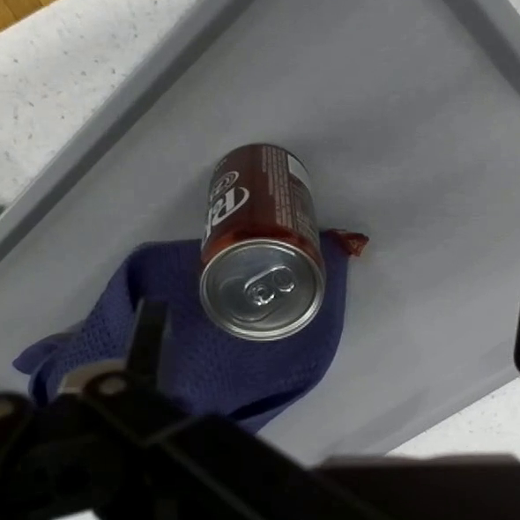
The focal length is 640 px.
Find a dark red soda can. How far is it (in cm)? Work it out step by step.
Location: (263, 201)
Opposite edges: (202, 242), (319, 242)
Span in pixels = 319 - 202 = 117 px
True span ≈ 5.2 cm
Depth = focal length * true span / span in pixels = 640 * 5.2 / 117 = 28.4 cm
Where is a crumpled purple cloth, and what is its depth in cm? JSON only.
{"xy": [263, 376], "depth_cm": 38.4}
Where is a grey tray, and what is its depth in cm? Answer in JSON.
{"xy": [404, 85], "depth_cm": 33.6}
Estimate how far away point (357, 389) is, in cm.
44.5
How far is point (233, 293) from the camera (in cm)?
28.1
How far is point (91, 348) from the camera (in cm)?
36.4
